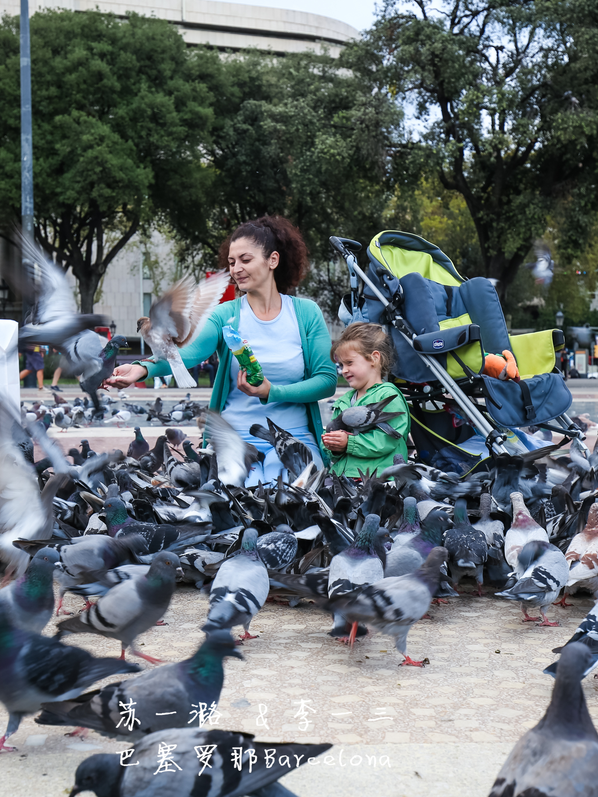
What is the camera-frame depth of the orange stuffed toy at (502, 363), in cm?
537.9
